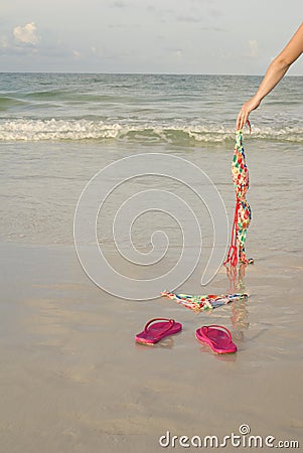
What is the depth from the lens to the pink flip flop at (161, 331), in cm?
323.6
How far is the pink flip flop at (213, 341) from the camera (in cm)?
314.8
